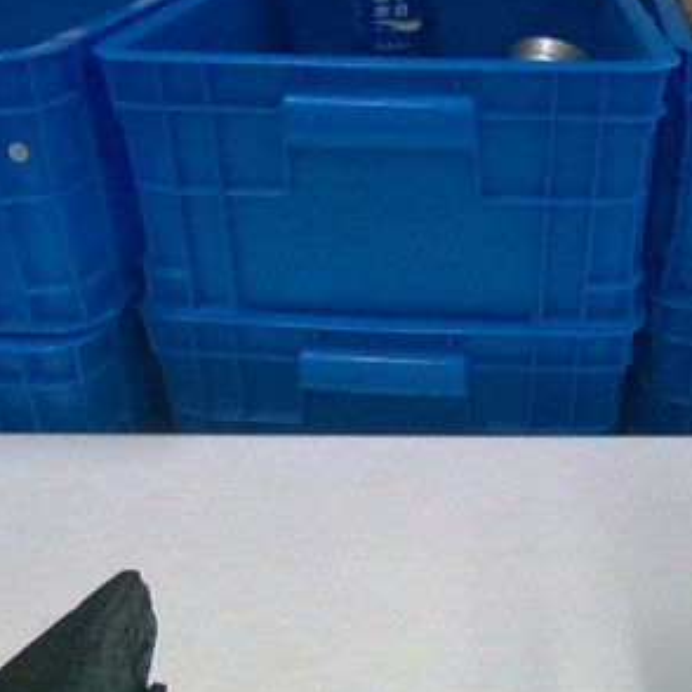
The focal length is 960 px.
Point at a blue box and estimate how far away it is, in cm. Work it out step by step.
Pixel: (457, 182)
Opposite edges: (126, 131), (651, 140)
Size in the image = √((651 − 126)² + (140 − 131)²) = 525 px
True size ≈ 29.1 cm
Depth = focal length × true size / size in the image = 960 × 29.1 / 525 = 53.2 cm
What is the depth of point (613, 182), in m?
0.54
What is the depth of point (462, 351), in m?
0.59
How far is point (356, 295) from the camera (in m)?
0.58
